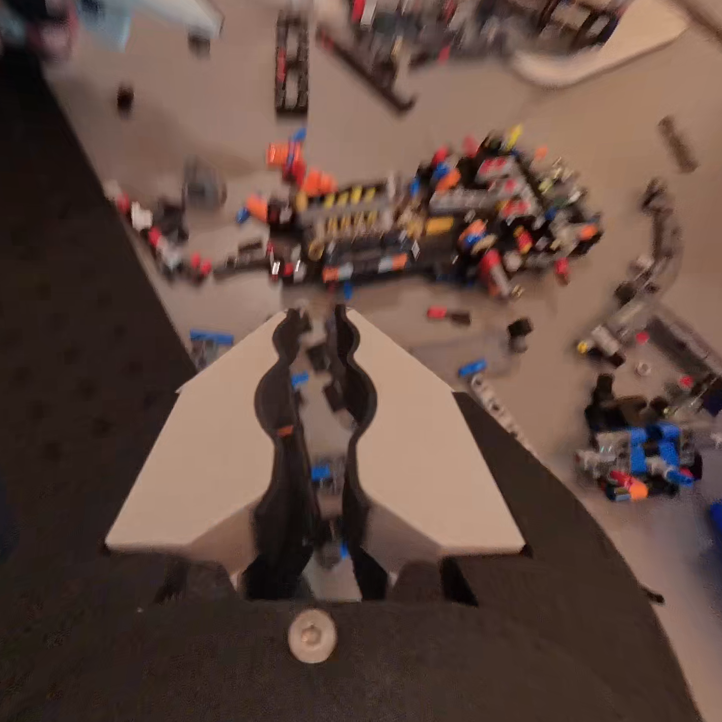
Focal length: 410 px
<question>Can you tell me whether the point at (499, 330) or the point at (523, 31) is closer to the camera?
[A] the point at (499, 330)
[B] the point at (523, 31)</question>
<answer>A</answer>
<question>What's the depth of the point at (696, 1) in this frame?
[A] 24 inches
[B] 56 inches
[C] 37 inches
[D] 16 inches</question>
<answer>D</answer>
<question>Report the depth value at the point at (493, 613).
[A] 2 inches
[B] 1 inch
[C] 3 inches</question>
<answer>A</answer>
